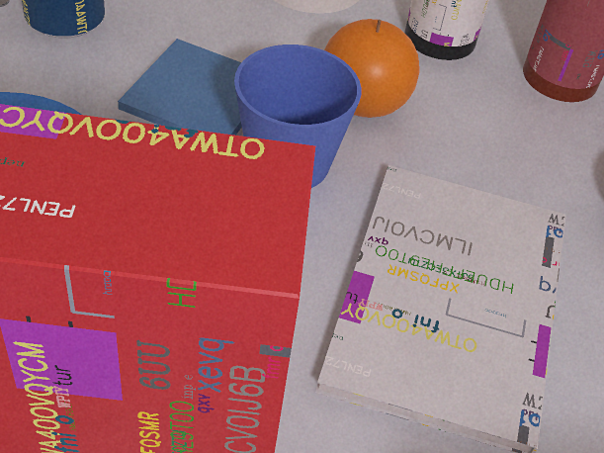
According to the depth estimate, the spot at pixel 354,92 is 636 millimetres from the camera.
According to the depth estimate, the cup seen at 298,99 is 682 millimetres from the camera.
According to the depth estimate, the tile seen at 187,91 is 714 millimetres from the camera.
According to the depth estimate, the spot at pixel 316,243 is 634 millimetres from the camera.
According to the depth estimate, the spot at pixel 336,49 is 686 millimetres from the camera.
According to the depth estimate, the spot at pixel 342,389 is 544 millimetres from the camera.
